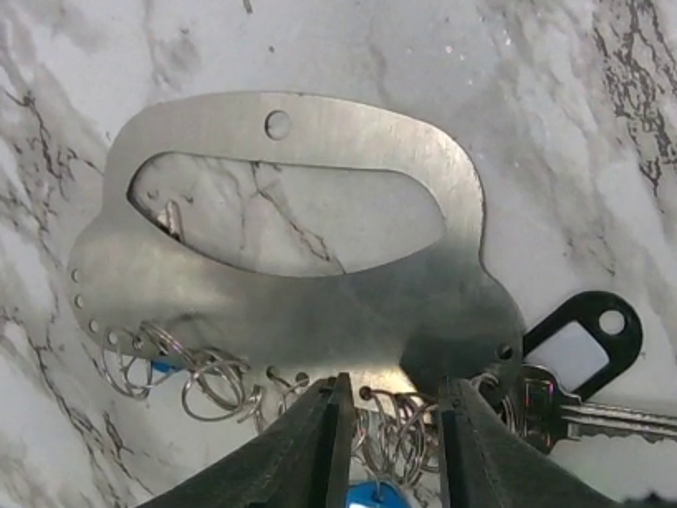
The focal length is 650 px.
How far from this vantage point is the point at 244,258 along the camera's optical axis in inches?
7.85

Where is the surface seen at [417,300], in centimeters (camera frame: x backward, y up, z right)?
(-17.2, -1.2, 2.1)

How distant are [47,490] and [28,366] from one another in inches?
1.94

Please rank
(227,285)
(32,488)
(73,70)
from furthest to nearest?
(32,488) → (73,70) → (227,285)

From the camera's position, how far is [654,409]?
5.84 inches

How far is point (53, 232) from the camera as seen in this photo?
23.5cm

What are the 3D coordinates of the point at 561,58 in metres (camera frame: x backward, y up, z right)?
(-0.152, 0.046, 0.053)

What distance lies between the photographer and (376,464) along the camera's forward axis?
0.605 feet

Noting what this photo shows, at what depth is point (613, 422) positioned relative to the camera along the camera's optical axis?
152 millimetres

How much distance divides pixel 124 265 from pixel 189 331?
0.032 meters

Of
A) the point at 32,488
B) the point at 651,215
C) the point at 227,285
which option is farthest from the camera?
the point at 32,488

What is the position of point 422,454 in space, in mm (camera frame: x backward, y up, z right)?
(-177, -56, 24)

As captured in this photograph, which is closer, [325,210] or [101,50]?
[325,210]

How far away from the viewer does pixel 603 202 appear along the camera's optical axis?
0.150 meters

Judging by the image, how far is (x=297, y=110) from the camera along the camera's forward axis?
7.32 inches

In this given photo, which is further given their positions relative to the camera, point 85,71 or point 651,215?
point 85,71

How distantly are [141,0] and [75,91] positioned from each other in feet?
0.126

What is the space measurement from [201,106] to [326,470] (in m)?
0.126

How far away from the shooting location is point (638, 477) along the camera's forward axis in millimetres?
152

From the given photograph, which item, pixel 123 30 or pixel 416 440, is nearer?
pixel 416 440

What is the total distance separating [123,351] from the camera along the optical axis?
223 mm

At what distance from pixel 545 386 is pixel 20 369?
195mm

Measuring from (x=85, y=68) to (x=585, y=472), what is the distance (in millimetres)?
193
